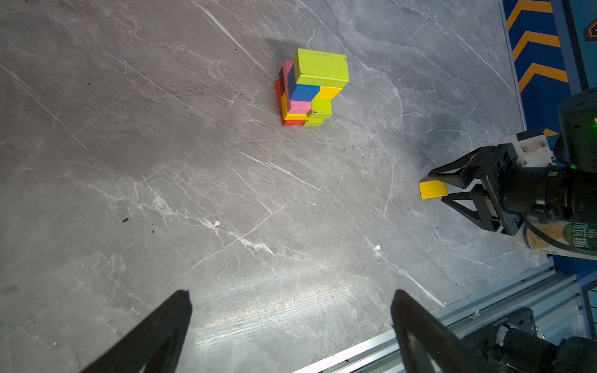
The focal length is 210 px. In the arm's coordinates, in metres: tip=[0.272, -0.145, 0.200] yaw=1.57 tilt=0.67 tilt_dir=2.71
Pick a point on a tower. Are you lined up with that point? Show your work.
Tower: pixel (310, 90)
Spot straight below the gripper: (242, 246)
Gap right in the picture ≈ 0.065 m
Gap up in the picture ≈ 0.170 m
Picture right, in the arm's axes = (cos(yaw), sin(yaw)) = (cos(1.57), sin(1.57)) = (0.001, 1.000)
Picture up, in the arm's axes = (-sin(yaw), cos(yaw)) = (-1.000, 0.001)
Move = gap right × picture right + gap up × picture up = 0.065 × (0.001, 1.000) + 0.170 × (-1.000, 0.001) = (-0.170, 0.065) m
New position = tip + move = (0.272, -0.145) + (-0.170, 0.065) = (0.102, -0.080) m
Distance to move = √((-0.170)² + 0.065²) = 0.182 m
Lined up (within 0.02 m)? 0.182 ≥ 0.02, so no
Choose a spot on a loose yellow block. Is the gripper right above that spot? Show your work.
Loose yellow block: pixel (433, 189)
Spot straight below the gripper: (242, 246)
Gap right in the picture ≈ 0.324 m
Gap up in the picture ≈ 0.076 m
Picture right, in the arm's axes = (cos(yaw), sin(yaw)) = (cos(1.57), sin(1.57)) = (0.001, 1.000)
Picture up, in the arm's axes = (-sin(yaw), cos(yaw)) = (-1.000, 0.001)
Move = gap right × picture right + gap up × picture up = 0.324 × (0.001, 1.000) + 0.076 × (-1.000, 0.001) = (-0.076, 0.324) m
New position = tip + move = (0.272, -0.145) + (-0.076, 0.324) = (0.196, 0.179) m
Distance to move = √((-0.076)² + 0.324²) = 0.333 m
Lined up (within 0.02 m)? 0.333 ≥ 0.02, so no
